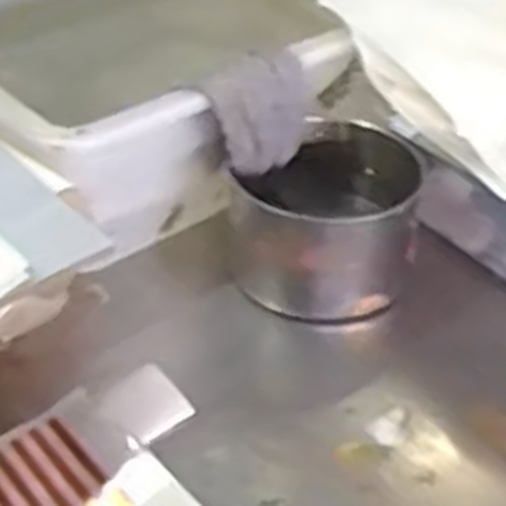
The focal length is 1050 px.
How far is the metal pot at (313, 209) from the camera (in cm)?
74.9
